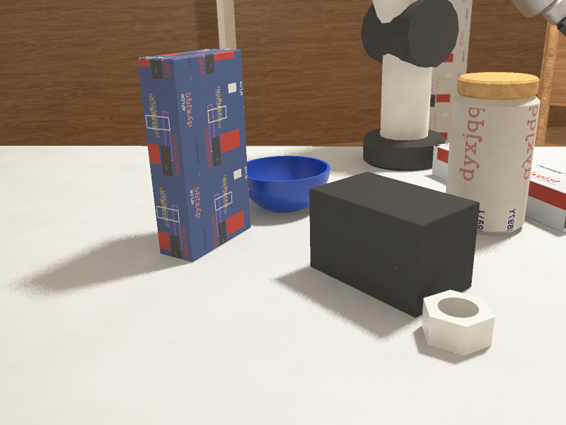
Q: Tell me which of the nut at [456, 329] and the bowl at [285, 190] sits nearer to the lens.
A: Closer: the nut
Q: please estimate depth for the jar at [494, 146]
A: The jar at [494, 146] sits about 463 millimeters away.
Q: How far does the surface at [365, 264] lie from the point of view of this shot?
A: Depth: 396 millimeters.
